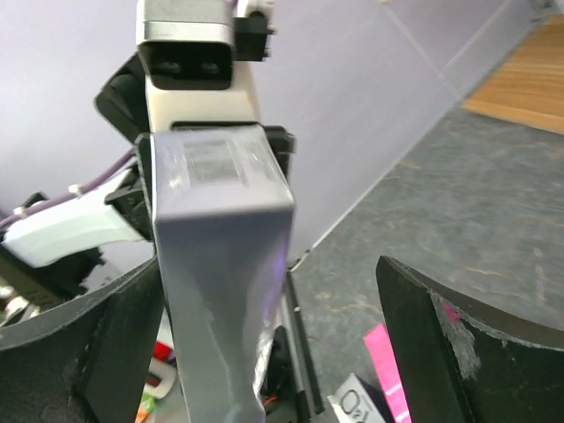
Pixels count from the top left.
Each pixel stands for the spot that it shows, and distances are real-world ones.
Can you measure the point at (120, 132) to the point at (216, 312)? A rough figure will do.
22 centimeters
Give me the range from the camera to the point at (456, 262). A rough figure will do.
48 centimeters
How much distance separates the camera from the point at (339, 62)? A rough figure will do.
70 centimeters
